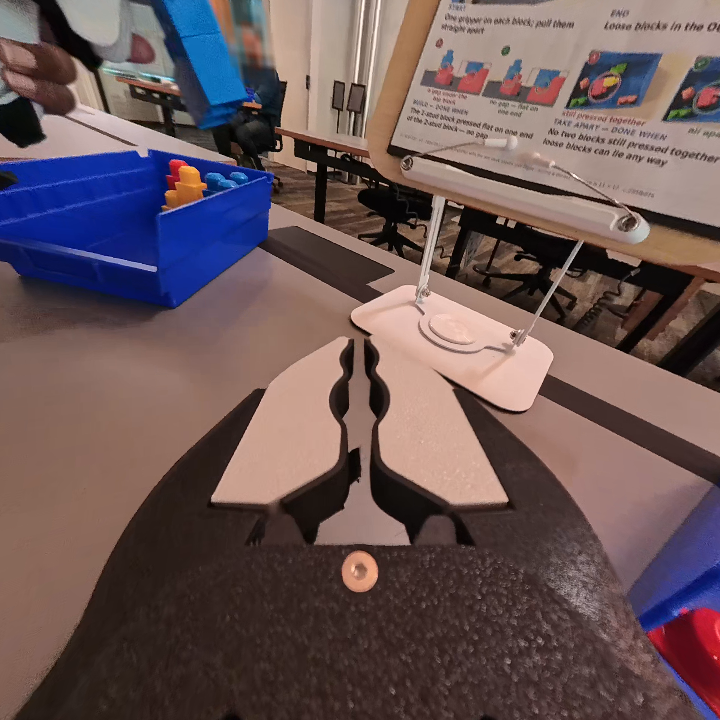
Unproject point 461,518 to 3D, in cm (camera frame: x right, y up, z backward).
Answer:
(2.1, -3.2, -6.1)

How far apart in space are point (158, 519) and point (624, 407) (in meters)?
0.419

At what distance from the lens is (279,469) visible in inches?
2.77

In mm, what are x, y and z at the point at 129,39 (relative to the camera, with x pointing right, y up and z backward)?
(-168, 234, -221)

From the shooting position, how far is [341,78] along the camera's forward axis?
4.403m

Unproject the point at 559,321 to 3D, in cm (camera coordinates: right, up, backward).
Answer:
(130.7, 25.4, -197.8)

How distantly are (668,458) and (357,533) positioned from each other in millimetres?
297

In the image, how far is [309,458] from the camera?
0.240 ft

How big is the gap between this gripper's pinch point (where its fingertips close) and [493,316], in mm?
359

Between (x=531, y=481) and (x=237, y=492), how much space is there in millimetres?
65

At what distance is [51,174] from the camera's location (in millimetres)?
357

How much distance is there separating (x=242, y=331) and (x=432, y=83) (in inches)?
12.00

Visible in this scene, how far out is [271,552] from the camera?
2.04 inches

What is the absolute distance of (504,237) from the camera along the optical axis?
148.5 cm

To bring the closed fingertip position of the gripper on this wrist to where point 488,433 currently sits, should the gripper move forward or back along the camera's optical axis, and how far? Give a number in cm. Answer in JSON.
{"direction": "back", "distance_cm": 6.4}

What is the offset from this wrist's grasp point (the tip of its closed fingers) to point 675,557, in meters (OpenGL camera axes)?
(0.165, -0.112, -0.014)

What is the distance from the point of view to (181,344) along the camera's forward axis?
29.4 centimetres

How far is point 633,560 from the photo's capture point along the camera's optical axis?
0.200 metres

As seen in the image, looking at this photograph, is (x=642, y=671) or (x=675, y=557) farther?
(x=675, y=557)

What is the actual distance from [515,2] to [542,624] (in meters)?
0.395

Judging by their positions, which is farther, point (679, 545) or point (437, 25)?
point (437, 25)

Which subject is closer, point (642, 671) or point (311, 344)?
point (642, 671)

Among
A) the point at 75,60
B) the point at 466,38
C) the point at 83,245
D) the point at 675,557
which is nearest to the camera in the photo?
the point at 675,557

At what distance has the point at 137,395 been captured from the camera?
0.790 ft

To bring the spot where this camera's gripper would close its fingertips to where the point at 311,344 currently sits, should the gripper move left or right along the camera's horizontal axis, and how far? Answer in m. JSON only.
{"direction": "left", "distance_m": 0.053}

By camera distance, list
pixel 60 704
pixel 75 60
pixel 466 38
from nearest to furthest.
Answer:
pixel 60 704, pixel 75 60, pixel 466 38

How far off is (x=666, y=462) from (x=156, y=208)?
752 millimetres
